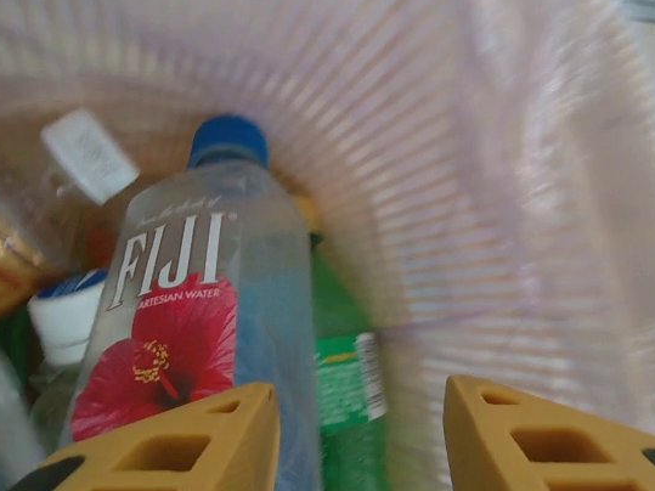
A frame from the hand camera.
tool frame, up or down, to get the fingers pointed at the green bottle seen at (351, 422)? down
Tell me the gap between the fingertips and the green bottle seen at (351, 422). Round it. 8 centimeters
